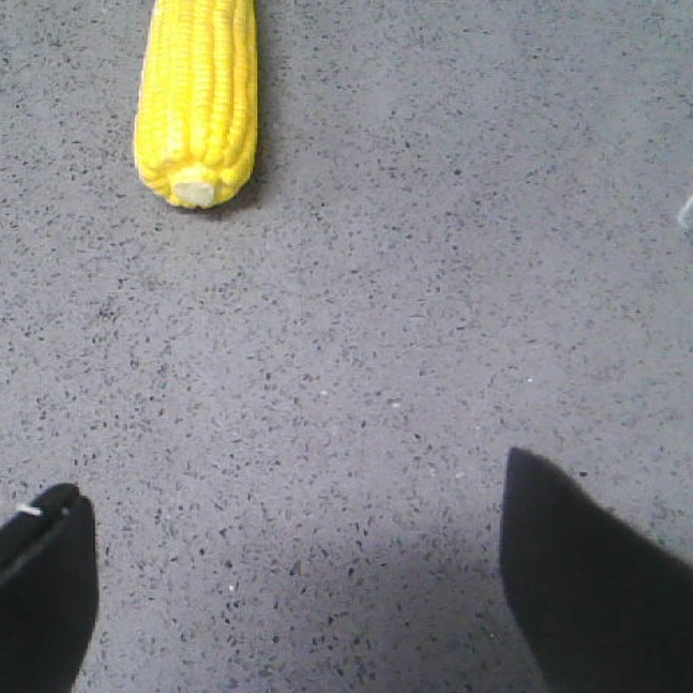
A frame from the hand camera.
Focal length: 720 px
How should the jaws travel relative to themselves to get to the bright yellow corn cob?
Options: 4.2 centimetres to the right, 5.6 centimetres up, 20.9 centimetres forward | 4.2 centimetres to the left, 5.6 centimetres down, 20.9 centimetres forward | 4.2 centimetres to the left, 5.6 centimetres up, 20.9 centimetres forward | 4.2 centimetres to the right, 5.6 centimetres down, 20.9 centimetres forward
4.2 centimetres to the left, 5.6 centimetres up, 20.9 centimetres forward
